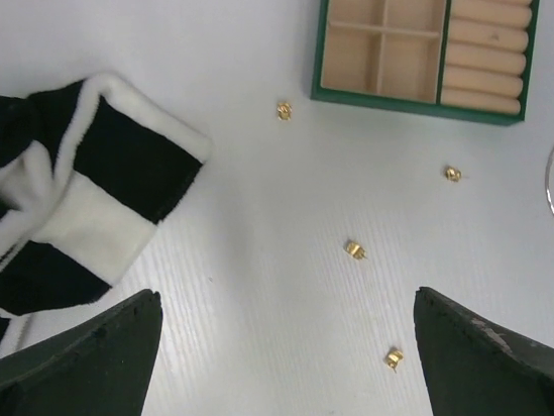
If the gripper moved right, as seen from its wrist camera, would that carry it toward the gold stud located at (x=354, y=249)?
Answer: yes
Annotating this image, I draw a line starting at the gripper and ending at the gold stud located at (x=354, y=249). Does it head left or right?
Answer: right
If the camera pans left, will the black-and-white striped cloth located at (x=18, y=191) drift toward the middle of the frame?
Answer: yes
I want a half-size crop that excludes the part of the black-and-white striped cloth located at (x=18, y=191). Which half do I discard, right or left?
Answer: left
